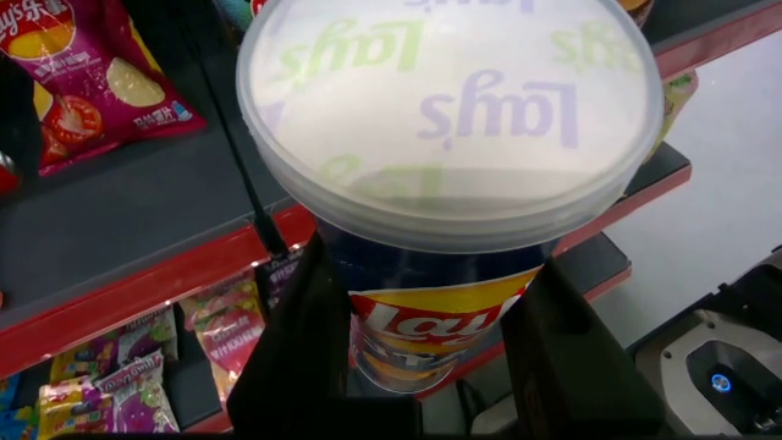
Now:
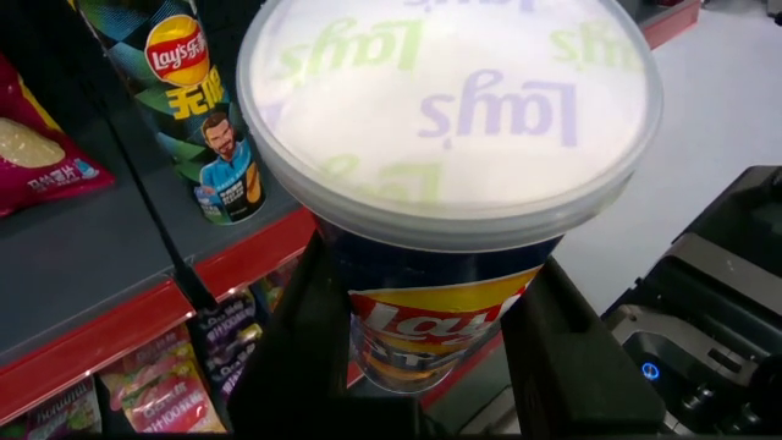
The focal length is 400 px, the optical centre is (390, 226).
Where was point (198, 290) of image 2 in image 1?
[274, 236]
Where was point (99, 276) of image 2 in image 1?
[189, 214]
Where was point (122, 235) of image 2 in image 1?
[210, 177]
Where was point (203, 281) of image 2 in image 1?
[279, 230]
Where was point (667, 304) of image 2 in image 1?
[754, 317]
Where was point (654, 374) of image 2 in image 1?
[725, 387]
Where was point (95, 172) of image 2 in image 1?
[189, 116]
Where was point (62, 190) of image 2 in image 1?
[161, 129]
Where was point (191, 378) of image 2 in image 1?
[253, 313]
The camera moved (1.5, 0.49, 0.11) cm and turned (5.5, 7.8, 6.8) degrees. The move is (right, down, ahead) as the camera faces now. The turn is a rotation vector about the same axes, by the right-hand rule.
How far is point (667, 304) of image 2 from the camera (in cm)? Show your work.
Match in image 1: (754, 317)
Lens distortion: small
With the camera's turn undone = (754, 317) rotated by (-5.5, -7.8, -6.8) degrees = (680, 309)
Parallax in x = 680 - 667 = 13 px
Pixels from centre = 680 - 390 = 290 px
Depth = (focal length · move right - pixels from centre · move ahead) / parallax = (400 · 1.5 - 290 · 0.11) / 13 = (600 - 31.9) / 13 = 568.1 / 13 = 43.7 cm
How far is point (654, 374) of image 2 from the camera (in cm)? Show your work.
Match in image 1: (725, 387)
Lens distortion: small
With the camera's turn undone = (725, 387) rotated by (-5.5, -7.8, -6.8) degrees = (669, 379)
Parallax in x = 669 - 654 = 15 px
Pixels from centre = 669 - 390 = 279 px
Depth = (focal length · move right - pixels from centre · move ahead) / parallax = (400 · 1.5 - 279 · 0.11) / 15 = (600 - 30.69) / 15 = 569.31 / 15 = 38.0 cm
